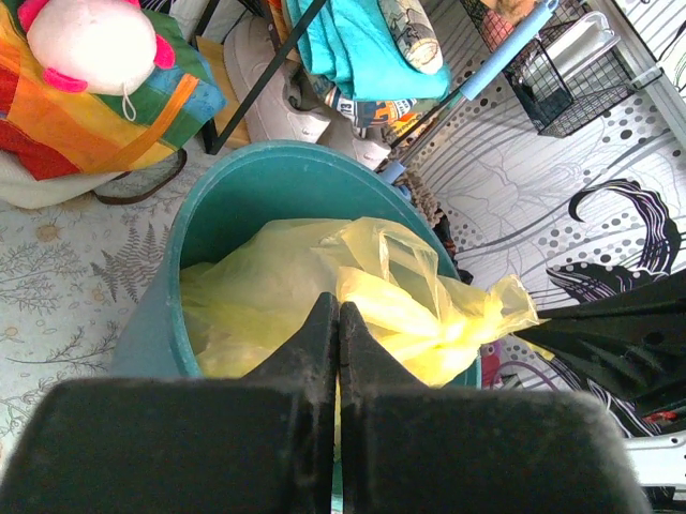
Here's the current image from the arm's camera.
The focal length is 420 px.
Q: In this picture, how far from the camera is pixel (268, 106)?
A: 57.7 cm
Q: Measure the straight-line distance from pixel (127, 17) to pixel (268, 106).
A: 19.1 cm
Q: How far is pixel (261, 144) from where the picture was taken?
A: 27.2 cm
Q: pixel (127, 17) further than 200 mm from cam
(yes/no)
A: Yes
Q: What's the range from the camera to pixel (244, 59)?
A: 62.8 cm
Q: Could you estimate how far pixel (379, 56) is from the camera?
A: 48.1 cm
